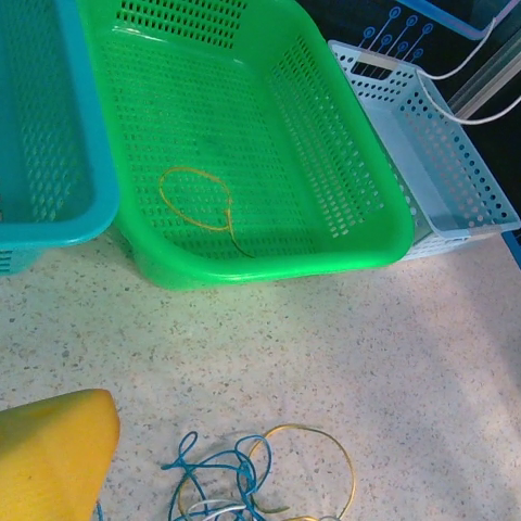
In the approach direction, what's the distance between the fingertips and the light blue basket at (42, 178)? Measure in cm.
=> 20.7
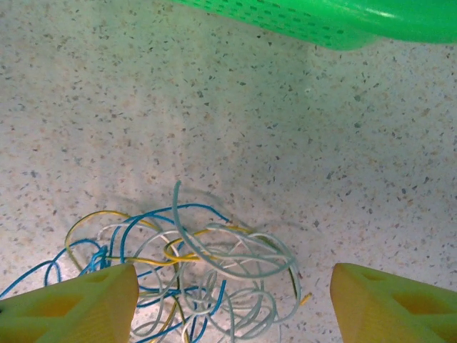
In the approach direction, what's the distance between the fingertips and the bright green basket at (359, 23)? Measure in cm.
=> 3.2
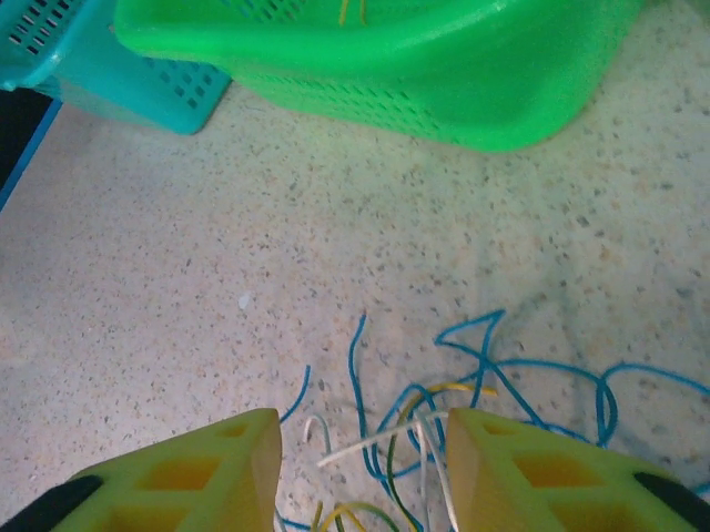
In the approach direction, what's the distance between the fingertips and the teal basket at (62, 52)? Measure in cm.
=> 18.3
